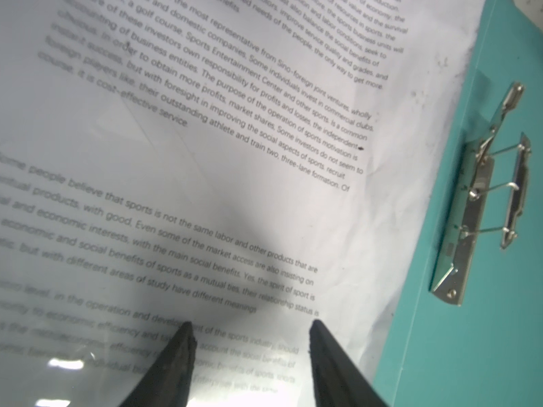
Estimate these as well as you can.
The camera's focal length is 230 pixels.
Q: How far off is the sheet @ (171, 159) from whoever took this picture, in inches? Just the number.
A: 3.6
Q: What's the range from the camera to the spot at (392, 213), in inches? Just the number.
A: 5.5
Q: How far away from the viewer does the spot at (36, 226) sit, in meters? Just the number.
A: 0.074
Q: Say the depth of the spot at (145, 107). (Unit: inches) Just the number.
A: 3.5
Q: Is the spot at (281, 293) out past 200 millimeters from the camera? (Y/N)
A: N
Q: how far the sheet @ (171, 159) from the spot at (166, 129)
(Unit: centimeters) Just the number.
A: 1.2
